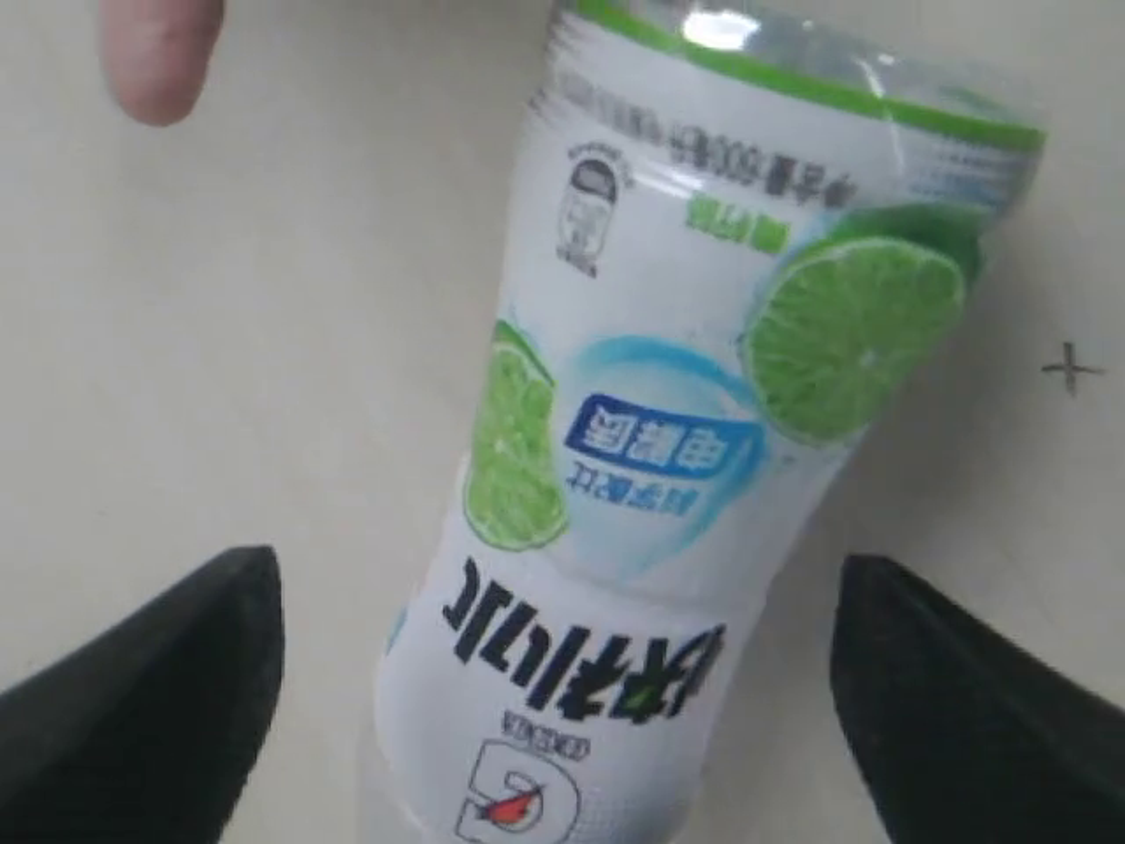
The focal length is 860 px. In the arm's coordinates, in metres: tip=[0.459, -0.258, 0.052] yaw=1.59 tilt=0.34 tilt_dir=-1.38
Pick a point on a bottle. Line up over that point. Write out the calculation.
Bottle: pixel (668, 442)
Spot straight below the gripper: (595, 567)
Gap right in the picture: about 0.009 m
Gap up in the picture: about 0.023 m
Picture right, in the arm's axes = (cos(yaw), sin(yaw)) = (cos(1.59), sin(1.59)) = (-0.019, 1.000)
Picture up, in the arm's axes = (-sin(yaw), cos(yaw)) = (-1.000, -0.019)
Move = gap right * picture right + gap up * picture up = 0.009 * (-0.019, 1.000) + 0.023 * (-1.000, -0.019) = (-0.023, 0.009) m
Target = tip + move = (0.459, -0.258) + (-0.023, 0.009) = (0.436, -0.249) m
Length of the move = sqrt((-0.023)^2 + 0.009^2) = 0.025 m
Already lined up (within 0.02 m)? 0.025 >= 0.02, so no
